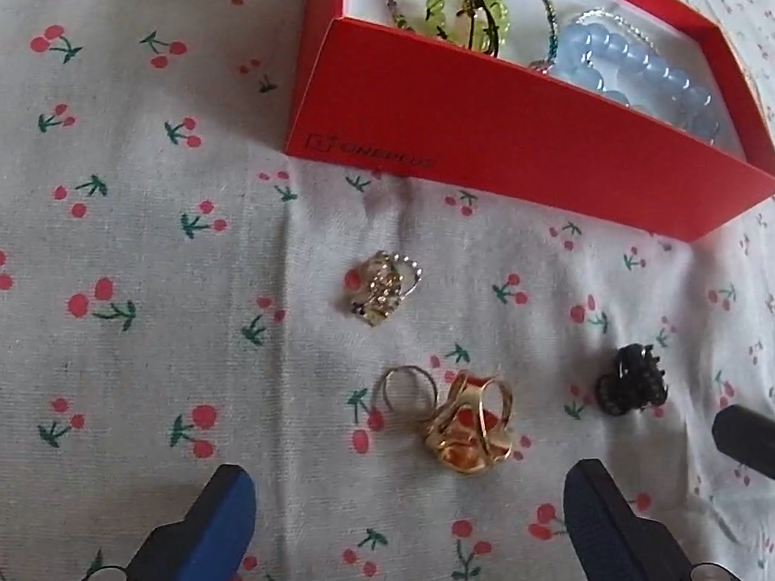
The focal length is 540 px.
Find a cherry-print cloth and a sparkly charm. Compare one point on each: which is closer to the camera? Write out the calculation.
Cherry-print cloth: pixel (89, 285), depth ≈ 12.0 cm
Sparkly charm: pixel (386, 272), depth ≈ 15.7 cm
Compare the depths: 12.0 < 15.7
Answer: cherry-print cloth
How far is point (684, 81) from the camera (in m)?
0.183
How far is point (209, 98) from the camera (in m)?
0.145
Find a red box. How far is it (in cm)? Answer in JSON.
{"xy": [386, 99], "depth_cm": 13.5}
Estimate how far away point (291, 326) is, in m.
0.140
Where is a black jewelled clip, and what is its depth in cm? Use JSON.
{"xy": [632, 384], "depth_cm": 17.0}
